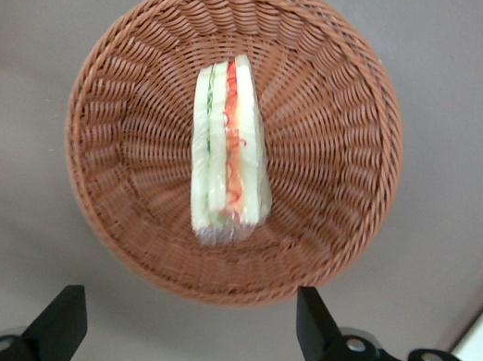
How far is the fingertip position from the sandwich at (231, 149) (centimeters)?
roughly 13 cm
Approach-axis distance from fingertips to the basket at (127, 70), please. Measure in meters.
The basket at (127, 70) is 0.18 m ahead.
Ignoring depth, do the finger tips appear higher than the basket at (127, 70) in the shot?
No.
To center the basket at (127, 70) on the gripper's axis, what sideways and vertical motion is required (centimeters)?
Go 7 cm to the left and 12 cm up.
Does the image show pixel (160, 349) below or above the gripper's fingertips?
Pixel (160, 349) appears below the gripper's fingertips in the image.
